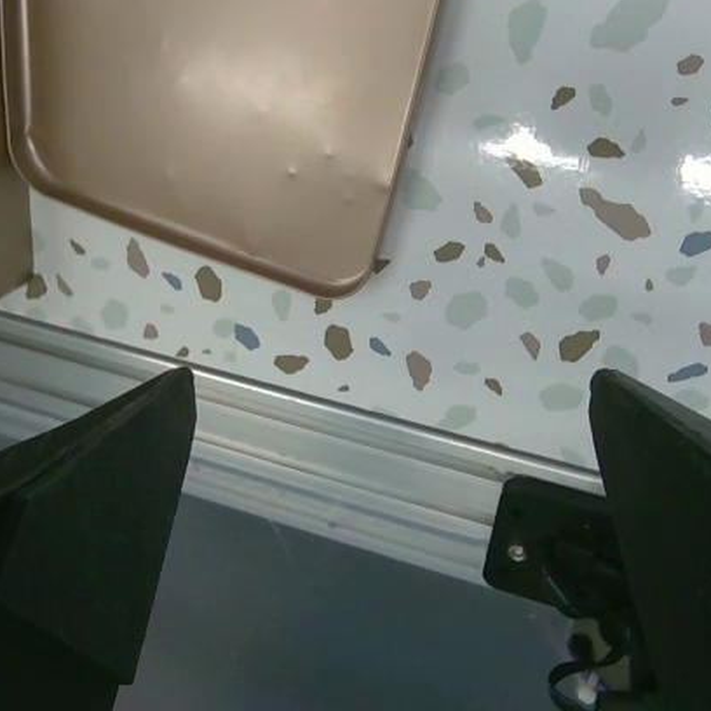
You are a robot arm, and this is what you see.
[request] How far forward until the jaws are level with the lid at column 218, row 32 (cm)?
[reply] Approximately 18.0 cm
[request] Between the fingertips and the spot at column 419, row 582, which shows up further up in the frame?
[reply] The fingertips
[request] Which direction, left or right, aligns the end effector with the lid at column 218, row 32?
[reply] Left
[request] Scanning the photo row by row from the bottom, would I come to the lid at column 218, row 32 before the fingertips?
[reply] No
